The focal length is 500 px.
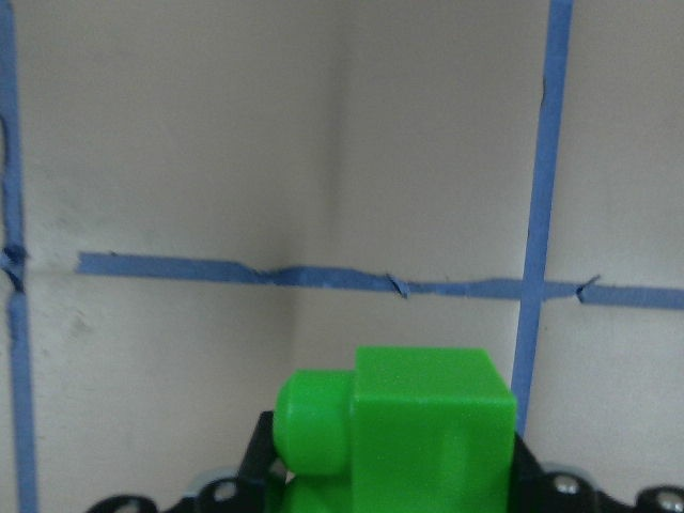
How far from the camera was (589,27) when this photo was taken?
21.6 cm

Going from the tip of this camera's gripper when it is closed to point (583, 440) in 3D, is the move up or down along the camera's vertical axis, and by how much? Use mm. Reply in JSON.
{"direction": "down", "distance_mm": 35}

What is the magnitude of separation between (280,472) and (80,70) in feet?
0.614

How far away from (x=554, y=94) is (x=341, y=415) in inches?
6.87

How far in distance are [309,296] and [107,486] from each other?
14.1 cm

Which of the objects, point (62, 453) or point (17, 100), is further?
point (62, 453)

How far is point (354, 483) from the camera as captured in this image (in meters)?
0.123

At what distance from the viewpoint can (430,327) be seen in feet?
0.779

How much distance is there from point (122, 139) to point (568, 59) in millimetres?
200

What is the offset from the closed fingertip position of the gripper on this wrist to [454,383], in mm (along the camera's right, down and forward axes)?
(16, -26, -35)

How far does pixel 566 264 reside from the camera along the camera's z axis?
0.234 metres

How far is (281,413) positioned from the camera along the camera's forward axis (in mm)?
131

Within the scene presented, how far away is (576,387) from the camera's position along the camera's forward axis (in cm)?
24.4

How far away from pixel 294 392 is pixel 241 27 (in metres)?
0.160

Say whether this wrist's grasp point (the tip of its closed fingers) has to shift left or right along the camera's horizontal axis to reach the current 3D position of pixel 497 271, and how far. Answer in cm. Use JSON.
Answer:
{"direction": "right", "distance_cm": 6.0}

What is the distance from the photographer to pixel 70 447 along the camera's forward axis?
243 mm

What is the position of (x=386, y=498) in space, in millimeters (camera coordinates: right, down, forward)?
(10, 60, 123)

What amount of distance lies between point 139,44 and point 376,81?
0.339 ft

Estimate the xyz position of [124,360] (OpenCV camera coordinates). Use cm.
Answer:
(-10.5, 5.0, 23.7)

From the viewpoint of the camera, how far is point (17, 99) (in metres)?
0.216

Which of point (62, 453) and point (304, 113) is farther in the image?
point (62, 453)

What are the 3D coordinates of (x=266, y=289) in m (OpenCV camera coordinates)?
(-0.036, 0.015, 0.232)

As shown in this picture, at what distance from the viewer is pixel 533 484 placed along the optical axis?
0.113 m

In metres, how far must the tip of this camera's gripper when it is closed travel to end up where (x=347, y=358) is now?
0.080
